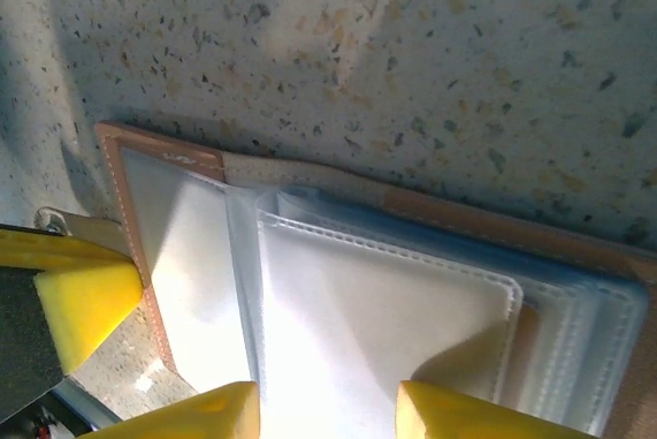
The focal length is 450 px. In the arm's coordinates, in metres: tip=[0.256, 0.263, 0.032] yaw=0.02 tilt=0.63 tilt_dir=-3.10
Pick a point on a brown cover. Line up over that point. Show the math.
Brown cover: at (649, 409)
Spot straight below the gripper: (355, 372)
Error right in the image ≈ 0.052 m
Error up in the image ≈ 0.013 m, ignoring height (the point only appears below the landing spot because of the viewpoint)
Image right, in the arm's axes = (cos(yaw), sin(yaw)) = (cos(0.02), sin(0.02)) = (1.000, 0.020)
Image up, in the arm's axes = (-sin(yaw), cos(yaw)) = (-0.020, 1.000)
Move = error right × image right + error up × image up = 0.052 × (1.000, 0.020) + 0.013 × (-0.020, 1.000) = (0.052, 0.014) m
Goal = tip + move = (0.256, 0.263) + (0.052, 0.014) = (0.308, 0.277) m
Length of the move = √(0.052² + 0.014²) = 0.054 m
Already lined up (within 0.02 m)? 0.054 ≥ 0.02, so no
